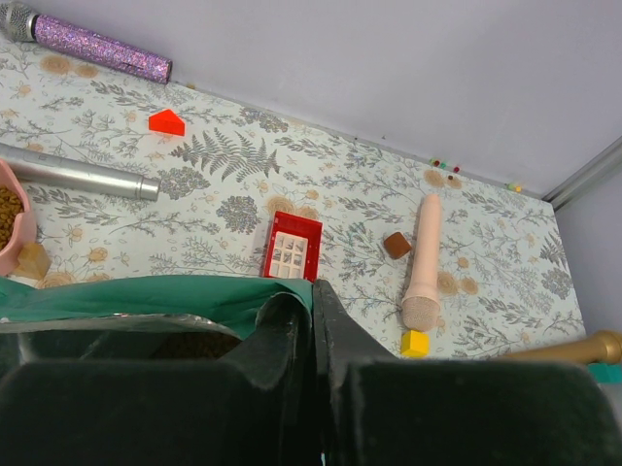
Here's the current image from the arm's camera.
Tell me how far into the scene the spot at pixel (182,216) sits, measured from the camera.
About 54.0 centimetres.

What's the straight distance from the spot at pixel (231,251) over to the spot at pixel (538,38)?
Roughly 50.1 centimetres.

Along the camera's depth axis, how much farther is the spot at pixel (511,164) than the spot at pixel (301,319)?
Approximately 65.5 centimetres.

Estimate depth: the spot at pixel (538,38).
About 56.4 centimetres from the camera.

Hey, which is nearer the camera, the spot at pixel (191,120) or the spot at pixel (231,251)?
It looks like the spot at pixel (231,251) is nearer.

